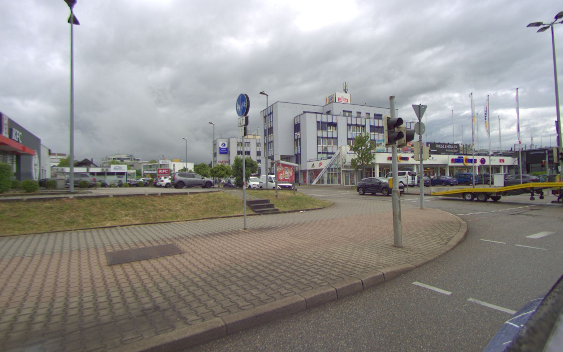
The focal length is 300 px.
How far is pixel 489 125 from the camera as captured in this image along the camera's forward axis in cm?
3295

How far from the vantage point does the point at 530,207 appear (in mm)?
14246

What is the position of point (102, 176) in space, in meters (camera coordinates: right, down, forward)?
(-36.95, 0.00, 61.03)

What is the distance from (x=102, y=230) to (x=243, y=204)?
488cm

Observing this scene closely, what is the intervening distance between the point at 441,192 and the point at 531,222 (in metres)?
10.8

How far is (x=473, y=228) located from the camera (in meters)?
8.66

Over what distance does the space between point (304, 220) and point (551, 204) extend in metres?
14.0

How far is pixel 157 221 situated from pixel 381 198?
1546 centimetres

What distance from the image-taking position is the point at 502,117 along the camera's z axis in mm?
58799

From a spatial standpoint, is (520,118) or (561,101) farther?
(520,118)

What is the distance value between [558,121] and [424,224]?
15676mm

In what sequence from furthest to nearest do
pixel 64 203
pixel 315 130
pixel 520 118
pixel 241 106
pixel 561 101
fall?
pixel 315 130 > pixel 520 118 > pixel 561 101 > pixel 64 203 > pixel 241 106

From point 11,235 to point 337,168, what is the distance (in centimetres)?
4071

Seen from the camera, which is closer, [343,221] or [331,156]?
[343,221]

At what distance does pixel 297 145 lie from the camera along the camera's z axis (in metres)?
63.5

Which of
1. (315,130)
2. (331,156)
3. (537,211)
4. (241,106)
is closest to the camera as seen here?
(241,106)

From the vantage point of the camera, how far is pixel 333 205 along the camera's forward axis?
14194 mm

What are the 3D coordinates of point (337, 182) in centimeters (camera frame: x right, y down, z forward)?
(850, 97, 4612)

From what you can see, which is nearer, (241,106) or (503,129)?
(241,106)

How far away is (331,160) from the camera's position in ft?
152

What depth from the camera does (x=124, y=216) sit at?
901 cm

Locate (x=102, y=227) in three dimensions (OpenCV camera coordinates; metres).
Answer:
(-4.84, 1.33, 8.01)

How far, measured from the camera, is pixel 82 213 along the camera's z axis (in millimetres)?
8600
